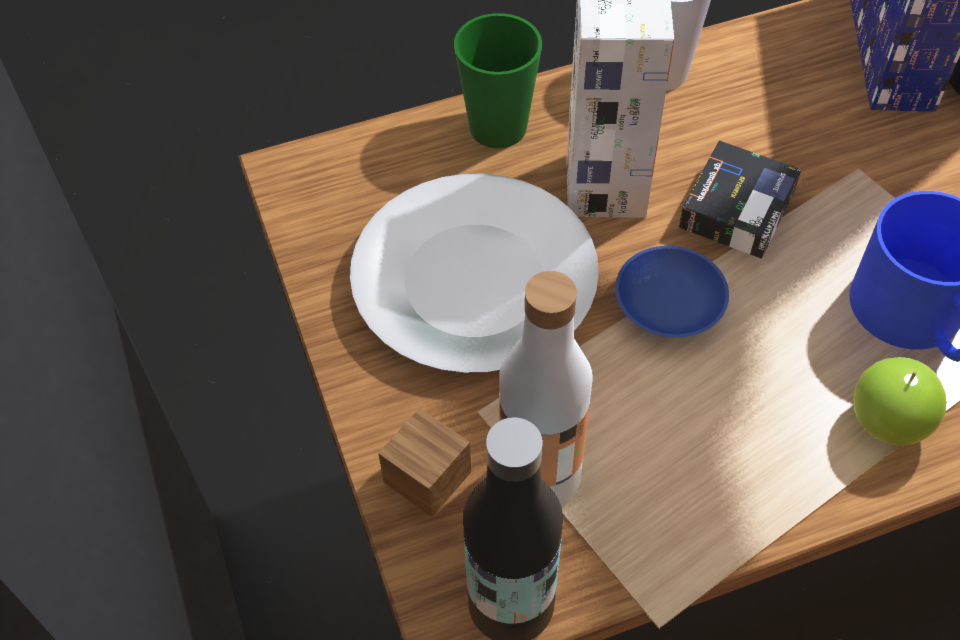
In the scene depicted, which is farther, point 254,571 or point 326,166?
point 254,571

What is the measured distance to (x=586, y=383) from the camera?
746mm

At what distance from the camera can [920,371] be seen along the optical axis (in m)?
0.850

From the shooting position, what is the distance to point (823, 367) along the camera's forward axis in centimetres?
92.1

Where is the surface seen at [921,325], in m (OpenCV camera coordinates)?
(0.338, 0.004, 0.902)

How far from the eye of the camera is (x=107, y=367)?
96.6 cm

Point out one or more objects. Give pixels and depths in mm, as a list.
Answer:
- plate (465,267): 980 mm
- block (425,462): 830 mm

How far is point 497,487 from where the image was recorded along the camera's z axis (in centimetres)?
64.7

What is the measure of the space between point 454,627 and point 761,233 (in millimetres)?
405

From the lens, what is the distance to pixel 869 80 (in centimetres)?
108.6

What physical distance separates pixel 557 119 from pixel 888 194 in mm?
298

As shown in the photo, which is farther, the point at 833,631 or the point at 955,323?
the point at 833,631

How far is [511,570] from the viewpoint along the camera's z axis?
27.44 inches

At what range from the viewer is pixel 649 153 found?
945 millimetres

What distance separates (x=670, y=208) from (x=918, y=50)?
25.4 centimetres

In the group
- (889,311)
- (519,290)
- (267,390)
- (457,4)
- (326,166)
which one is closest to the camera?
(889,311)

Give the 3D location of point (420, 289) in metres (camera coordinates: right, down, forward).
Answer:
(-0.049, -0.025, 0.968)

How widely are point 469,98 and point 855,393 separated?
404 millimetres
